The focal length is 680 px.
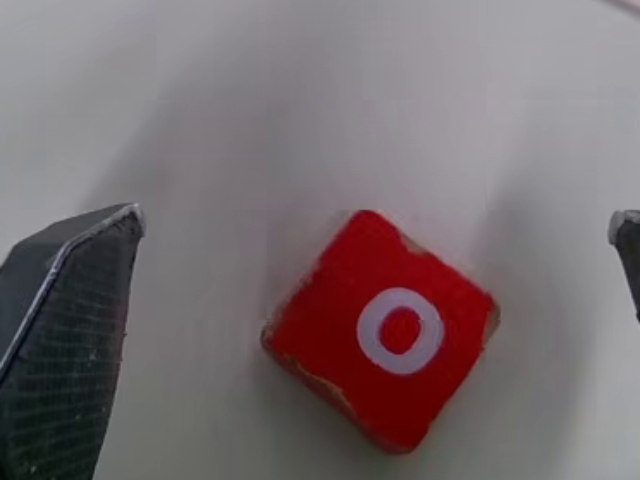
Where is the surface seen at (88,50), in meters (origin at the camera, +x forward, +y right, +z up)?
(0.137, -0.049, 0.040)

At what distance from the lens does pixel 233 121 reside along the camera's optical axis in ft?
0.450

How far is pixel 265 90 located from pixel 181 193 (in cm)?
3.0

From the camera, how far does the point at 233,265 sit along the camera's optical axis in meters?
0.124

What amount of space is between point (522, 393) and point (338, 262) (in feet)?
0.128

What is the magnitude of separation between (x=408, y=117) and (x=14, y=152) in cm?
8.0

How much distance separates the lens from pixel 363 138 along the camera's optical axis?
0.461 feet

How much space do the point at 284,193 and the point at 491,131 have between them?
48 millimetres

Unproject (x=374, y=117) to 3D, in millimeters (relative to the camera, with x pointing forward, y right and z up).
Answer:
(143, 11, 26)

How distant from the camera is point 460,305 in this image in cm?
12.0

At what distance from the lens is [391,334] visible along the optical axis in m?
0.116

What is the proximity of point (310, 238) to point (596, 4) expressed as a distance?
9.8 centimetres

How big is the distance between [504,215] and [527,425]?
0.040m

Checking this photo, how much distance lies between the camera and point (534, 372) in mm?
125

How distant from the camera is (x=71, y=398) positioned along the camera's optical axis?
7.1 centimetres

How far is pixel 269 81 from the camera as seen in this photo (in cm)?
14.2

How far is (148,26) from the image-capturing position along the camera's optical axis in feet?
0.466

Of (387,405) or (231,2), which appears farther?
(231,2)

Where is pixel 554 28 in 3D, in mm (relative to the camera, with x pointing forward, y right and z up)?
(162, 56, 50)
